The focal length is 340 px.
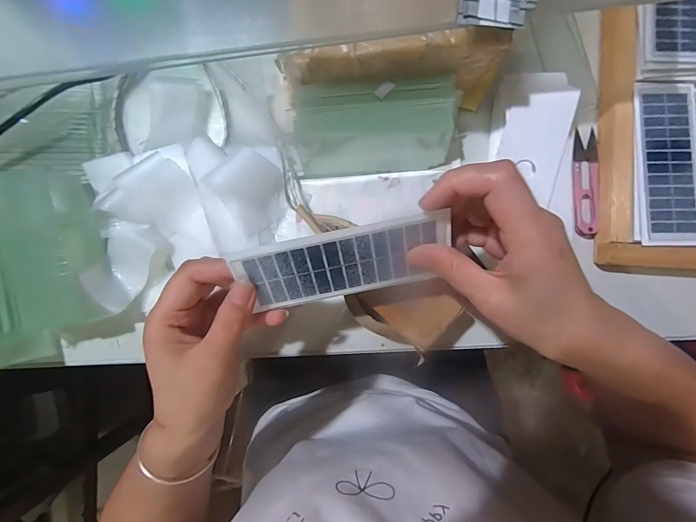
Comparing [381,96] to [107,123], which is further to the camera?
[107,123]

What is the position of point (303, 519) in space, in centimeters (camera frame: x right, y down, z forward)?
(-3.3, 19.3, 25.3)

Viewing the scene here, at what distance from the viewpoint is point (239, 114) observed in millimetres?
329

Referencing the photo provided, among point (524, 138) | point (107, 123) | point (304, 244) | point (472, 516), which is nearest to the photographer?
point (304, 244)

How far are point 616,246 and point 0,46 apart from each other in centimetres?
51.5

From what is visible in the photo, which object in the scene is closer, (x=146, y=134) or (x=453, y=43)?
(x=453, y=43)

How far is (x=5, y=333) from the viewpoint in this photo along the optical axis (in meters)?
0.266

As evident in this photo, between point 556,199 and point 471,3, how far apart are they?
6.49 inches

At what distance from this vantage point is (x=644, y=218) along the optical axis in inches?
11.85

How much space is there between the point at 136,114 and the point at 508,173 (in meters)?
0.337

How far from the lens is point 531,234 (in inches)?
6.80

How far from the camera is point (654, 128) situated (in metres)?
0.305

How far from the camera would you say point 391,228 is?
21.2 centimetres

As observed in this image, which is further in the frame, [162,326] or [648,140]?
[648,140]

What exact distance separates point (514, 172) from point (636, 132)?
0.764 feet

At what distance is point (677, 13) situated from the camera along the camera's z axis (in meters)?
0.300

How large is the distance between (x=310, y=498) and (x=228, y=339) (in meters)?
0.155

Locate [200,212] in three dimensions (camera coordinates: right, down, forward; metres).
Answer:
(-0.135, -0.044, 0.311)

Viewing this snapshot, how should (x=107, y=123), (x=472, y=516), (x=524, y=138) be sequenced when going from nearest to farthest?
(x=472, y=516), (x=524, y=138), (x=107, y=123)

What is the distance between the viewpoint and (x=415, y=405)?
40.1 cm

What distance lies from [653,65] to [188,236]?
44.6cm

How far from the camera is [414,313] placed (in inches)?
10.86

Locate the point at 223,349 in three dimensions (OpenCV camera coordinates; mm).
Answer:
(-79, 56, 216)
